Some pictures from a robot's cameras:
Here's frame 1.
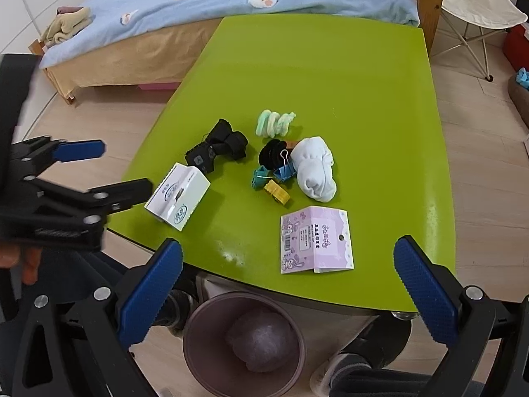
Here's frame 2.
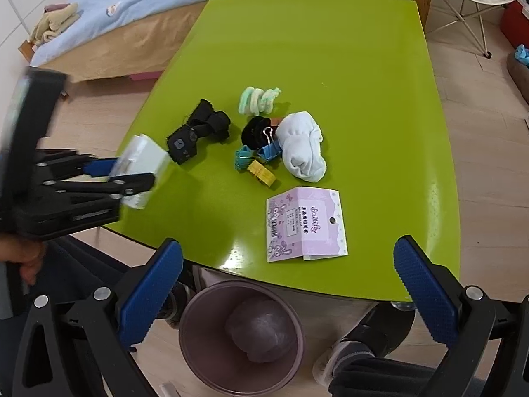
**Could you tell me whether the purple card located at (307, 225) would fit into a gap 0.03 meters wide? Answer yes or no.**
no

